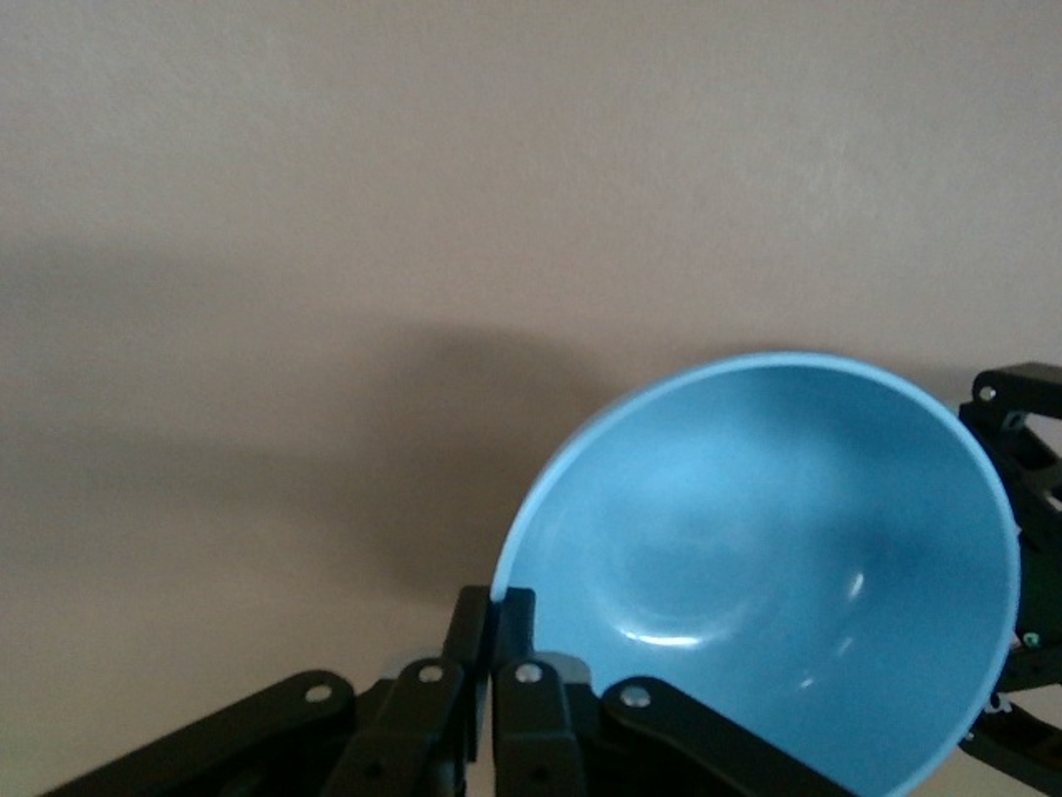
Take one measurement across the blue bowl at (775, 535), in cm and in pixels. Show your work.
Physical span ≈ 13.0 cm
Edges: (553, 460), (1010, 636)
Span in pixels = √((1010 - 553)² + (636 - 460)²) = 490 px
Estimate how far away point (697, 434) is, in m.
0.20
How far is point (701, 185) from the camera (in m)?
0.27
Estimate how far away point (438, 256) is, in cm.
27.1
